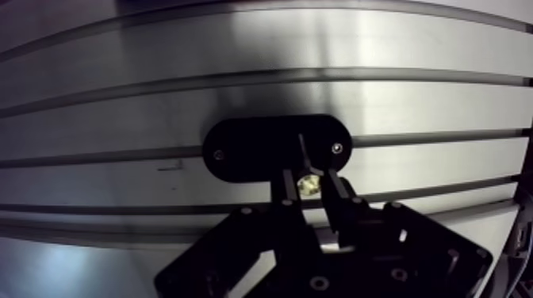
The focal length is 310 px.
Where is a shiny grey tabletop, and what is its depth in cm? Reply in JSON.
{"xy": [317, 48], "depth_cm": 19.0}
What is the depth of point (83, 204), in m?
0.237
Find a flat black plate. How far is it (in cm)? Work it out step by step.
Pixel: (254, 147)
Edge pixels: (201, 152), (352, 144)
Span in pixels = sqrt((352 - 201)^2 + (152 - 144)^2) = 151 px
True span: about 10.5 cm
Depth = focal length * true span / span in pixels = 310 * 10.5 / 151 = 21.6 cm
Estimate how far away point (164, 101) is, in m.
0.204
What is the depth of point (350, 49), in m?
0.189
